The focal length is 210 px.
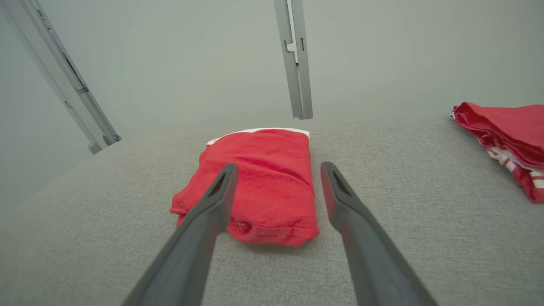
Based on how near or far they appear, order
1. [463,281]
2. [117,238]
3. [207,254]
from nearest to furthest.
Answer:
[207,254] < [463,281] < [117,238]

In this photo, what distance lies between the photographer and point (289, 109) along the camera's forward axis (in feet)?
2.588

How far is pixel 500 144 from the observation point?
24.1 cm

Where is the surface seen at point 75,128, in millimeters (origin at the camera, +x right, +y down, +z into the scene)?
(-959, -117, 989)

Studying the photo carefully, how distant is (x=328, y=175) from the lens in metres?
0.097

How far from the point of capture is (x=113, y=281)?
0.219 meters

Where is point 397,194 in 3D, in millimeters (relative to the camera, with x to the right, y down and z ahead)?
(139, 48, 231)

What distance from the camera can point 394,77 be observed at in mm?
625

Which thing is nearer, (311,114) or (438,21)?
(438,21)

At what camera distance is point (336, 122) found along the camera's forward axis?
0.427m

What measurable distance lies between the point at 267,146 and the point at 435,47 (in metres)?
0.604

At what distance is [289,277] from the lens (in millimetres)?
185

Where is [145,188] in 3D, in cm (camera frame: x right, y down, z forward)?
(-20.7, 6.0, 33.9)

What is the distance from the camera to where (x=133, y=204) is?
0.313 metres

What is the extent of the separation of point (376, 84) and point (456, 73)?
0.685 ft

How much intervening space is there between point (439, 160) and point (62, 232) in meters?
0.543

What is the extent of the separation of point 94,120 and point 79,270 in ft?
3.742

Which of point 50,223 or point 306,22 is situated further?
point 306,22

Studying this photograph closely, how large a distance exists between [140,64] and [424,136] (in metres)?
1.006

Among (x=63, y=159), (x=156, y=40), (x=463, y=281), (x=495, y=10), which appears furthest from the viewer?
(x=63, y=159)

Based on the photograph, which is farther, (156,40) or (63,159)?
(63,159)

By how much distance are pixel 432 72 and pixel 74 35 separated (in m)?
1.379

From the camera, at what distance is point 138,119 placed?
103.6 cm
